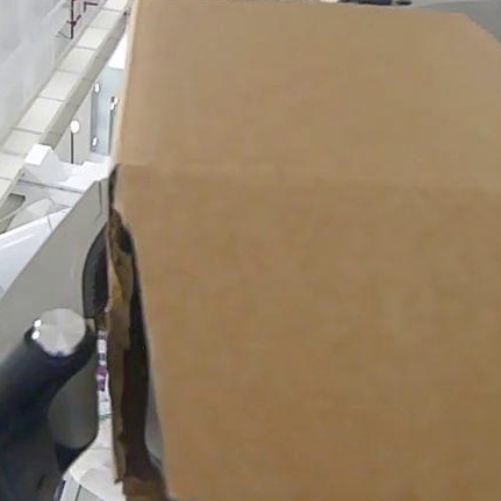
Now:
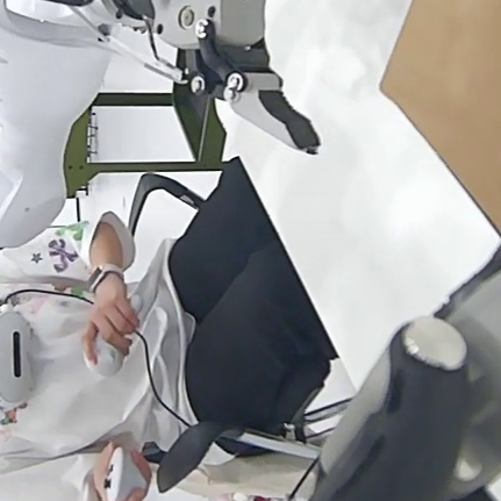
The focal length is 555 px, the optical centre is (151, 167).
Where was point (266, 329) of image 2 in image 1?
hidden
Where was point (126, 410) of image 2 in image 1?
hidden
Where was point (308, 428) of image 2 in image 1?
out of view
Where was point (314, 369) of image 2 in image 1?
hidden
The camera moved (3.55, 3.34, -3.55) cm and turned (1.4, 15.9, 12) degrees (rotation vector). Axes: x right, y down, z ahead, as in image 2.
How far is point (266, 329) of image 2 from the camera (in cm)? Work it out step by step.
Same point in image 1: hidden, so can't triangulate
Depth: about 76.2 cm
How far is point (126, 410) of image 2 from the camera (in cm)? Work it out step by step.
Same point in image 1: hidden, so can't triangulate
Depth: about 90.8 cm
